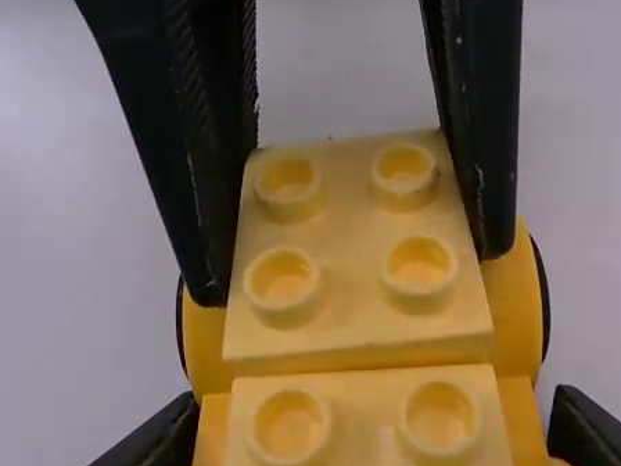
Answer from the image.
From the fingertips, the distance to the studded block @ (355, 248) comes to 4.1 cm.
